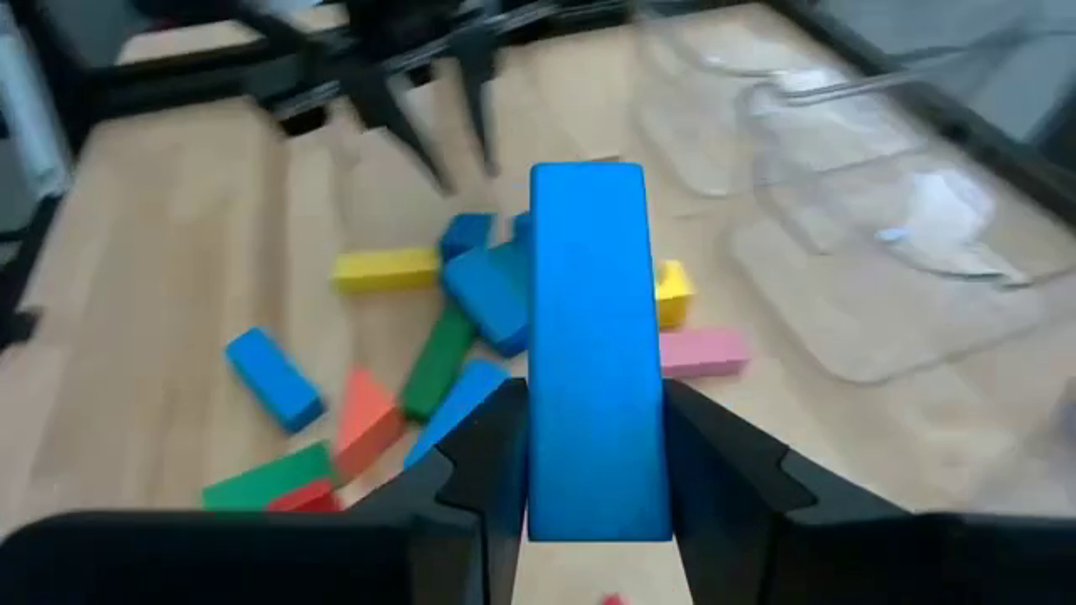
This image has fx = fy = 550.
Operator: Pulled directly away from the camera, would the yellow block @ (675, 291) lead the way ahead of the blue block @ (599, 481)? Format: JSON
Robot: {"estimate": "yes"}
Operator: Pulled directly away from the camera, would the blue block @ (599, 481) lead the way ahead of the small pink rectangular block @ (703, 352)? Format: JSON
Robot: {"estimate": "no"}
